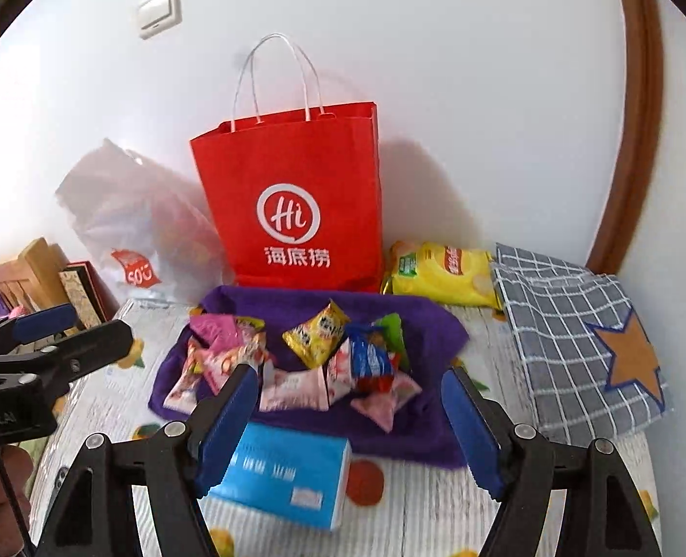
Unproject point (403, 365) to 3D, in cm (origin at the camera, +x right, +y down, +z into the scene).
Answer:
(6.9, 9.9, 32.7)

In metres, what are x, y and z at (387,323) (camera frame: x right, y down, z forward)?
(0.049, 0.050, 0.327)

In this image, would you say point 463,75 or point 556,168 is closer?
point 463,75

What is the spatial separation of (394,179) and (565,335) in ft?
1.149

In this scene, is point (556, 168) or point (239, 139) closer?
point (239, 139)

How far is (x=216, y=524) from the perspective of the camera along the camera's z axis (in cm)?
21.2

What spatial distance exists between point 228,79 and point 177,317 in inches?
15.65

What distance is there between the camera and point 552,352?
308mm

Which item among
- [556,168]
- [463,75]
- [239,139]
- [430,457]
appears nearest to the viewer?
[430,457]

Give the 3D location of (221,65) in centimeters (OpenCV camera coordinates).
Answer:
(-18.7, -32.8, 34.7)

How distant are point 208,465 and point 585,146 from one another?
1.959 feet

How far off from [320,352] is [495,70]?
0.466 metres

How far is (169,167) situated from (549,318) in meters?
0.676

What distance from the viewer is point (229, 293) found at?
0.448 meters

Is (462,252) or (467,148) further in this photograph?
(462,252)

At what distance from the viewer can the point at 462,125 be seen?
14.95 inches

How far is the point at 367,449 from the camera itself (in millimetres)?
263

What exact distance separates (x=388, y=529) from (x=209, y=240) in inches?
18.20

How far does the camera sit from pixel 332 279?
0.413 meters

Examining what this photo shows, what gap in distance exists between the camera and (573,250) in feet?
1.537

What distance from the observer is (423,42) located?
30.9 centimetres

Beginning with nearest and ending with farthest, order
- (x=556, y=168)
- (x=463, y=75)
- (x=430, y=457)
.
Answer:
(x=430, y=457), (x=463, y=75), (x=556, y=168)

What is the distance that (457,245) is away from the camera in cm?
50.0
